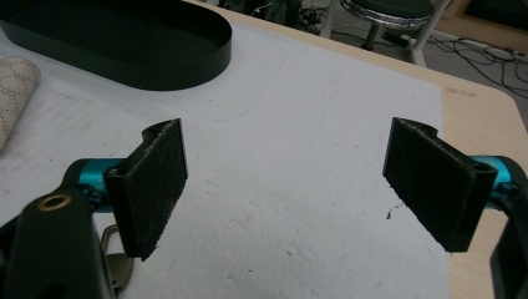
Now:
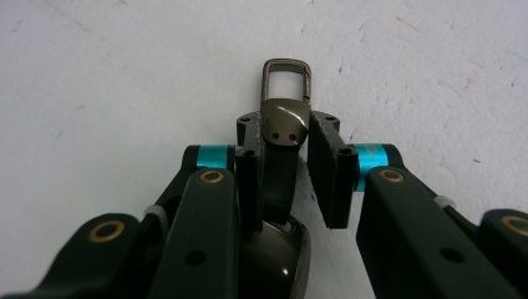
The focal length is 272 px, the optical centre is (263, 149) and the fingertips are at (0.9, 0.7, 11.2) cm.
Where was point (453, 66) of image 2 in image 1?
[240, 208]
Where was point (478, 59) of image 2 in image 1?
[255, 201]
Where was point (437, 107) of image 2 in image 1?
[228, 238]
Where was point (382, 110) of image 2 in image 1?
[192, 245]
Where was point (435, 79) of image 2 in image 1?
[227, 218]
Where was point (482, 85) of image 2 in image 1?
[256, 218]
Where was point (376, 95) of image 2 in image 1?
[189, 236]
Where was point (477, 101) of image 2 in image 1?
[253, 229]
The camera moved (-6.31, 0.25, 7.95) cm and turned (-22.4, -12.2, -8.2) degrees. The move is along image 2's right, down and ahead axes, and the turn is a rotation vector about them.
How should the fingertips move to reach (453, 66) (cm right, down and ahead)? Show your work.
Match in image 1: (240, 208)
Lens distortion: small
With the camera's turn undone = (240, 208) rotated by (22.4, 12.2, 8.2) degrees = (298, 101)
Disparity in x = 298 - 453 = -155 px
Pixels from centre = 298 - 263 = 35 px
Depth = (focal length * move right - pixels from centre * move ahead) / disparity = (272 * (-6.31) - 35 * 7.95) / (-155) = (-1716.32 - 278.25) / (-155) = -1994.57 / (-155) = 12.9 cm
Right of the camera = (x - centre x) * depth / focal length = (453 - 263) * 12.9 / 272 = 9.0 cm
Down from the camera = (y - centre y) * depth / focal length = (66 - 149) * 12.9 / 272 = -3.9 cm
From the fingertips = (right, down, depth) - fingertips = (9.0, -3.9, 12.9) - (0.9, 0.7, 11.2) = (8.1, -4.6, 1.7) cm
Would closing now pinch that exact spot? no
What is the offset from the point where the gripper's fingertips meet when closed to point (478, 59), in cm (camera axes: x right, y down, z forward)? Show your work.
Match in image 1: (255, 201)
Lens distortion: small
With the camera's turn undone = (255, 201) rotated by (22.4, 12.2, 8.2) degrees = (314, 96)
Disparity in x = 314 - 478 = -164 px
Pixels from centre = 314 - 263 = 51 px
Depth = (focal length * move right - pixels from centre * move ahead) / disparity = (272 * (-6.31) - 51 * 7.95) / (-164) = (-1716.32 - 405.45) / (-164) = -2121.77 / (-164) = 12.9 cm
Right of the camera = (x - centre x) * depth / focal length = (478 - 263) * 12.9 / 272 = 10.2 cm
Down from the camera = (y - centre y) * depth / focal length = (59 - 149) * 12.9 / 272 = -4.3 cm
From the fingertips = (right, down, depth) - fingertips = (10.2, -4.3, 12.9) - (0.9, 0.7, 11.2) = (9.3, -5.0, 1.7) cm
Would closing now pinch that exact spot? no
